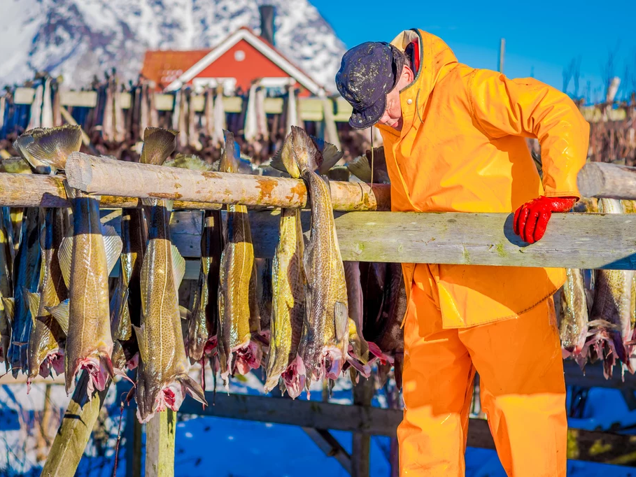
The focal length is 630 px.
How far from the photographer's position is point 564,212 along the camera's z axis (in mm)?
2364

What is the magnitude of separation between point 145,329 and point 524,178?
1.81 metres

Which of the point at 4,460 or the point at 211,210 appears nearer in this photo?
the point at 211,210

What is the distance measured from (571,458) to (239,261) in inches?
129

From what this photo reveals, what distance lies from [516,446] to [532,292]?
64cm

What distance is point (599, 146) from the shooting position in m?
8.04

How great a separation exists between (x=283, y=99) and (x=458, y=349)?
5.84 meters

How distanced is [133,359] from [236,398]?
238 centimetres

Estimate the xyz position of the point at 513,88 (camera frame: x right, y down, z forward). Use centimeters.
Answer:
(76, -58, 242)

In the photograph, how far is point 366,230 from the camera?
284 cm

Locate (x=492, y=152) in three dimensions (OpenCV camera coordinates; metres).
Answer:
(0.74, -0.36, 2.63)

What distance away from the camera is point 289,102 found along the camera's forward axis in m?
8.00

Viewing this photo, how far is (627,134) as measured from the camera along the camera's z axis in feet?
26.4

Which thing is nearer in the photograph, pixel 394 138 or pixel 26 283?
pixel 394 138

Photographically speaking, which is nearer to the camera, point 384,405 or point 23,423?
point 23,423

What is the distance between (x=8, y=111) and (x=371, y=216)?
7.30 m

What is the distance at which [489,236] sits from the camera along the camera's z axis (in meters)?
2.49

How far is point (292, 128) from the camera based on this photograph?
9.62 ft

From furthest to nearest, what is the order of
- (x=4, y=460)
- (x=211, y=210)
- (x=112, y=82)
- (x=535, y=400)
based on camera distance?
(x=112, y=82) → (x=4, y=460) → (x=211, y=210) → (x=535, y=400)

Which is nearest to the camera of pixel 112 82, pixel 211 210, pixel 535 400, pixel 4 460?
pixel 535 400

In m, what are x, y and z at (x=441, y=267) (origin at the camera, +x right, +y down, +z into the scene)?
(0.55, 0.13, 2.75)

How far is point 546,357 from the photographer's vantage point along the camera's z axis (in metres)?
2.63

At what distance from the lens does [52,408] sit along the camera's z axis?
7687 millimetres
